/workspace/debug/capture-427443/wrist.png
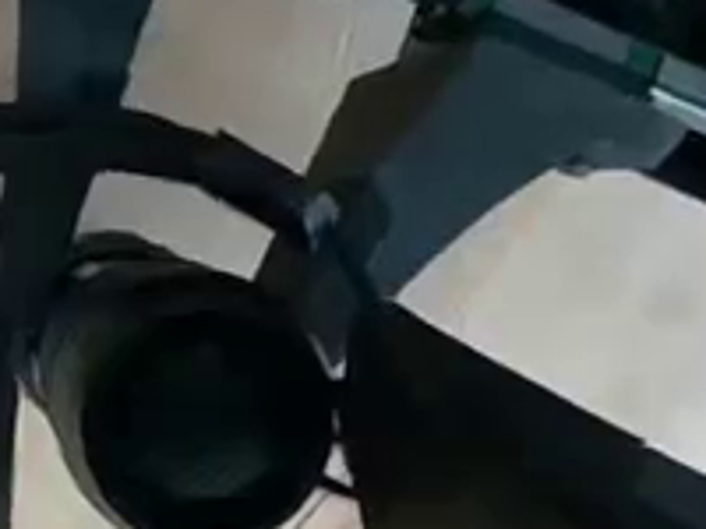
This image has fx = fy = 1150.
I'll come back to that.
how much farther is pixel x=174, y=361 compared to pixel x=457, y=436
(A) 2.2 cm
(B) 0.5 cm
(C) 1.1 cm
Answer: (A) 2.2 cm
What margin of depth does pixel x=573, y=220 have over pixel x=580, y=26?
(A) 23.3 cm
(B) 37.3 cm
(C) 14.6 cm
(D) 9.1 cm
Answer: (D) 9.1 cm
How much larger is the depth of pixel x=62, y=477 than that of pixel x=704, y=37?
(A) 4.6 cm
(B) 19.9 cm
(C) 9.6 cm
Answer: (A) 4.6 cm
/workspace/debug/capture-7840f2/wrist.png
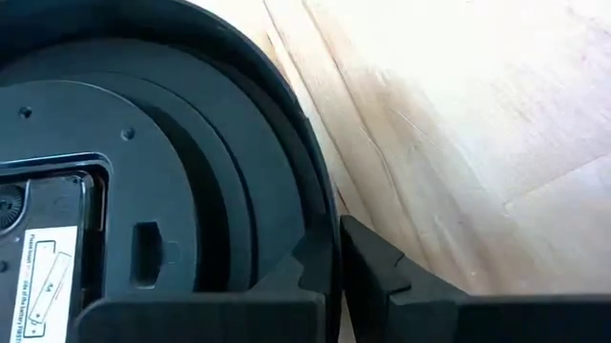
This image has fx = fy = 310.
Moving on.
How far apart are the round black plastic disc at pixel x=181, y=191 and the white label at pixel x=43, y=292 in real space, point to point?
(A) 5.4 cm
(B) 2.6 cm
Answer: (A) 5.4 cm
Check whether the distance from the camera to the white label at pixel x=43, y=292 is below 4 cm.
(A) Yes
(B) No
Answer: (B) No
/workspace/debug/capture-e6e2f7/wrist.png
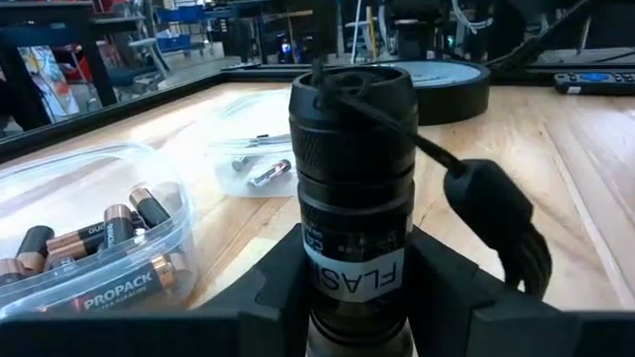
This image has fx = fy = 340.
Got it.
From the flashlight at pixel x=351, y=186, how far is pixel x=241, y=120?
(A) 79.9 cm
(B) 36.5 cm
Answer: (B) 36.5 cm
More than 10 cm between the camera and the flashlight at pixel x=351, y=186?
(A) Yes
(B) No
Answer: (B) No
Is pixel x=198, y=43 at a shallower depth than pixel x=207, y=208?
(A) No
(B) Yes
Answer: (A) No
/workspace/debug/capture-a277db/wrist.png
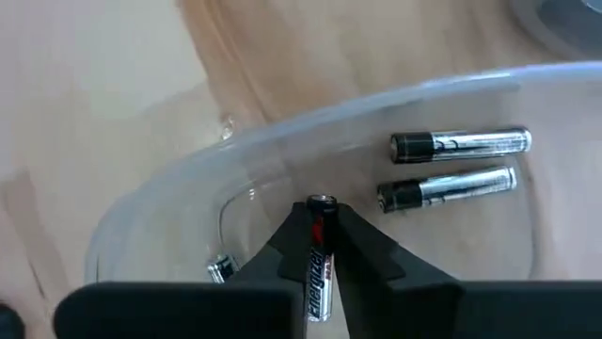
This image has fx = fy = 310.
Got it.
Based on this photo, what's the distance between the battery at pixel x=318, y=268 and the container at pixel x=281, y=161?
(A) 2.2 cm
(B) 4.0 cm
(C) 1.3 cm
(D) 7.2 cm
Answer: (B) 4.0 cm
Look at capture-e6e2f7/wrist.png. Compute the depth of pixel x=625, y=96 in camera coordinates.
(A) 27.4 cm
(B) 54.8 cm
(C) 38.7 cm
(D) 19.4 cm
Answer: (C) 38.7 cm
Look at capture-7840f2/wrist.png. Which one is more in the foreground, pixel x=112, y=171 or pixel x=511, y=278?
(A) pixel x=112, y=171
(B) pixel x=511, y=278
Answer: (B) pixel x=511, y=278
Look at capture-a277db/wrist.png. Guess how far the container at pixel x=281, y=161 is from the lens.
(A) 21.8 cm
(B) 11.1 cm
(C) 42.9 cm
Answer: (B) 11.1 cm
